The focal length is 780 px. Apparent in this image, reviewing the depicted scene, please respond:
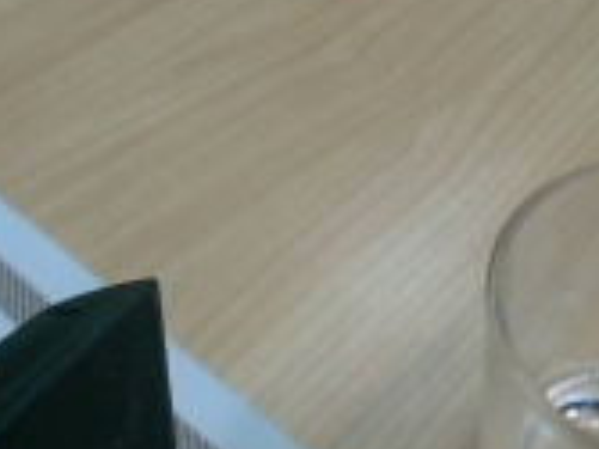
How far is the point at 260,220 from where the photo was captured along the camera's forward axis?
0.883 feet

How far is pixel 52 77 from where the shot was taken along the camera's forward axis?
12.93 inches

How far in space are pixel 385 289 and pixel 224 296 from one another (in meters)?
0.050

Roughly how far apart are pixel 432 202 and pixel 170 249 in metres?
0.088

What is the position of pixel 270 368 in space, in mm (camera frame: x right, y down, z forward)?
(-8, 42, 230)

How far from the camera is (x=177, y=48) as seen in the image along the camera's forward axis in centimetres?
33.6

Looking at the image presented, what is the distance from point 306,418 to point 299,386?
0.011 meters

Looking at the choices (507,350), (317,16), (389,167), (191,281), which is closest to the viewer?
(507,350)

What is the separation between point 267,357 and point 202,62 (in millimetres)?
142

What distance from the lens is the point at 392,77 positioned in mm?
313

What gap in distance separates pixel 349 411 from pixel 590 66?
0.596 feet

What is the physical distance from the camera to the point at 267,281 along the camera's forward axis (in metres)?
0.251

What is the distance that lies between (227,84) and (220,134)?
0.028 m

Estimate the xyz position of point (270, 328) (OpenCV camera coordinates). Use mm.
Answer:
(-8, 32, 239)

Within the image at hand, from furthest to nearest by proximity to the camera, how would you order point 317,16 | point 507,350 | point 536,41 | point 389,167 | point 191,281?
point 317,16
point 536,41
point 389,167
point 191,281
point 507,350

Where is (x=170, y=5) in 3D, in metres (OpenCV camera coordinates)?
(-0.053, -0.093, 0.357)

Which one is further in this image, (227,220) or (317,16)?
(317,16)

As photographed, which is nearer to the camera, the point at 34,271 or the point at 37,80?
the point at 34,271

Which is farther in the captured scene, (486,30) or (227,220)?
(486,30)

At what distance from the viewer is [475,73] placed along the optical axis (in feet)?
1.018

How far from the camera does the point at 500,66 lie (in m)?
0.313

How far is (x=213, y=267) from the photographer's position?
25.8 centimetres

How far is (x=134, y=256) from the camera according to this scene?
0.863 feet
